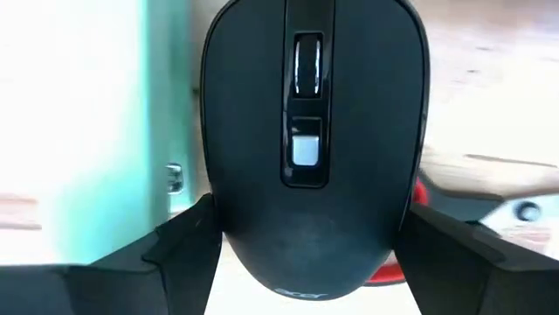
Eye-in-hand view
The Euclidean distance from the gripper fingertips to the black computer mouse at 312,139 is 0.040m.
